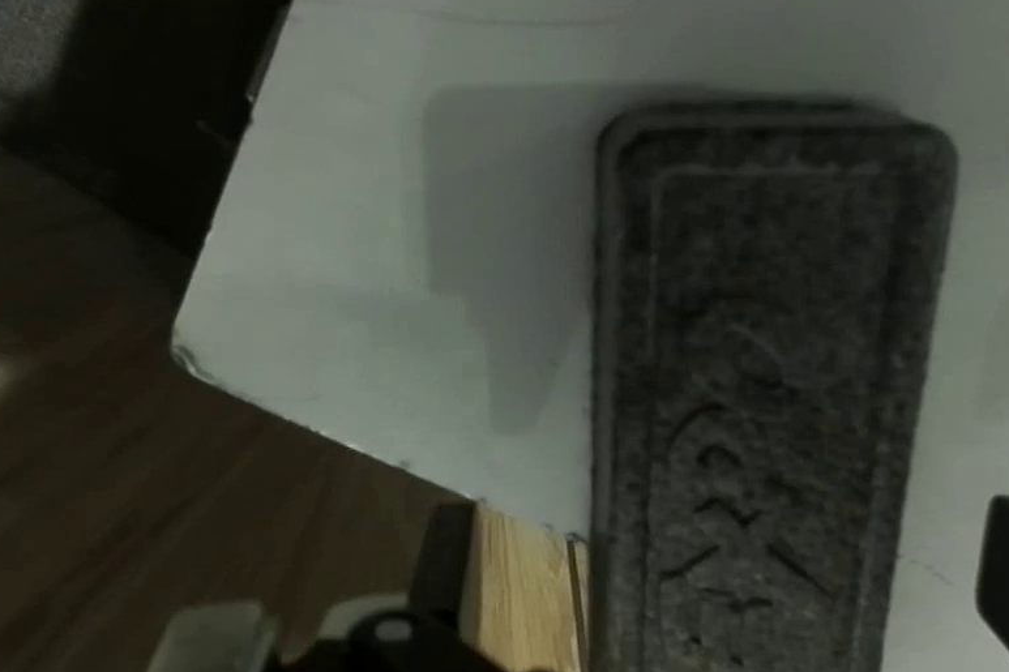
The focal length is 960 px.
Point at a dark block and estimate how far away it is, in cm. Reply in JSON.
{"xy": [761, 422], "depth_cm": 14.8}
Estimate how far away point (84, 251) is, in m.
0.93
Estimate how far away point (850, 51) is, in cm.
16.2
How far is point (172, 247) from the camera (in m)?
1.08
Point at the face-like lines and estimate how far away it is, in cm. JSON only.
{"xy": [731, 512], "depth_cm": 15.4}
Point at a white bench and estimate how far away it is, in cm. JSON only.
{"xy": [330, 265], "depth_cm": 17.3}
